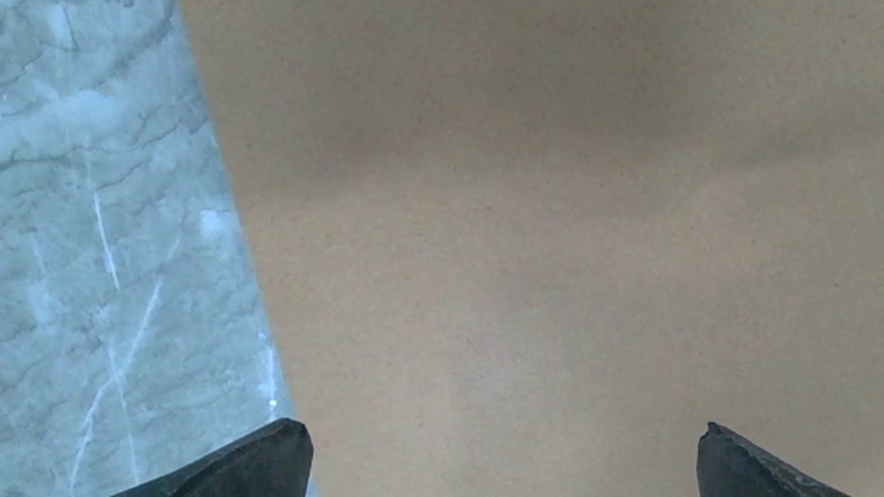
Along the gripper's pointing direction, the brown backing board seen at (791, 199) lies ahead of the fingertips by 9.0 centimeters.
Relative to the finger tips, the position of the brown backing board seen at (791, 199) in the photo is higher.
